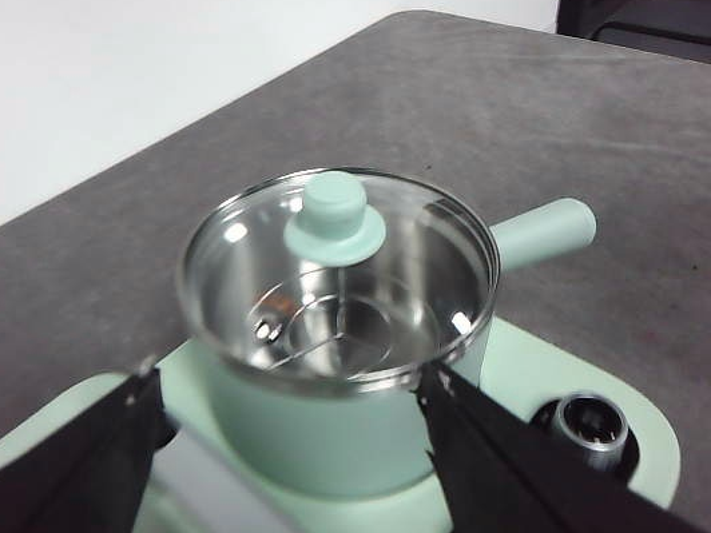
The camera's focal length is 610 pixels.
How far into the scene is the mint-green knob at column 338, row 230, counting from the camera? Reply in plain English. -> The mint-green knob at column 338, row 230 sits 279 mm from the camera.
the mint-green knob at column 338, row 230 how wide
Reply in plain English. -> The span of the mint-green knob at column 338, row 230 from edge to edge is 42 mm.
